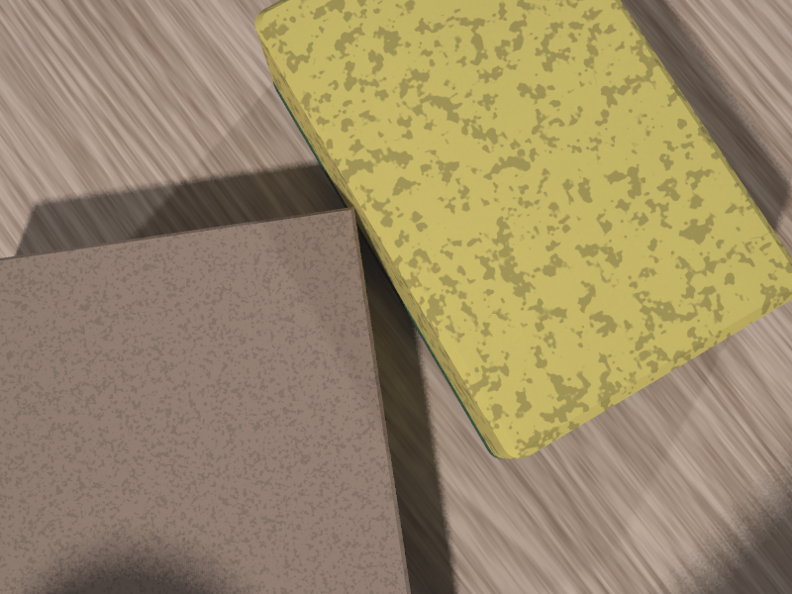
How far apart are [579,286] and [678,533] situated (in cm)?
6.9

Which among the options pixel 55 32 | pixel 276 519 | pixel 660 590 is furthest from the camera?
pixel 55 32

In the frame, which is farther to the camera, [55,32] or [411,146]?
[55,32]

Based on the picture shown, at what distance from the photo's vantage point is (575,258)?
0.194 meters

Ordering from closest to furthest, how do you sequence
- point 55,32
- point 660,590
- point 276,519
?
1. point 276,519
2. point 660,590
3. point 55,32

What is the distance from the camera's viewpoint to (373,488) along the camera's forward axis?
0.197 metres

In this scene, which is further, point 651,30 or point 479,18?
point 651,30

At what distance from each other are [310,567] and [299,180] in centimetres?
9.4

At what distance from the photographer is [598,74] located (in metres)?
0.200

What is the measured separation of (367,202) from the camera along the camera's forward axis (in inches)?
7.72

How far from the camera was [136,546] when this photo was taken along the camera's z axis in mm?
195

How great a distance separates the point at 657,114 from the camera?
199mm

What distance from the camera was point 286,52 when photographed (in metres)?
0.201

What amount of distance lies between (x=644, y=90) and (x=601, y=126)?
0.041 ft

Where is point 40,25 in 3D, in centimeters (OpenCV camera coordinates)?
(-9.1, -7.0, 24.2)

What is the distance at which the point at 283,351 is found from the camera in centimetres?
20.2

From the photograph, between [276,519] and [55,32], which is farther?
[55,32]

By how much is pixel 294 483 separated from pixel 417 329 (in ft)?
0.161

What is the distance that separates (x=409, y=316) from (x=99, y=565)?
88 millimetres

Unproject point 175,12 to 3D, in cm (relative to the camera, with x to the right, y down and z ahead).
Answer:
(-5.7, -7.3, 24.2)

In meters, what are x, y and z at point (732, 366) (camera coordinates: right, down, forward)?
(0.081, 0.017, 0.226)

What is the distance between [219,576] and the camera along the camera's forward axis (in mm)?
194
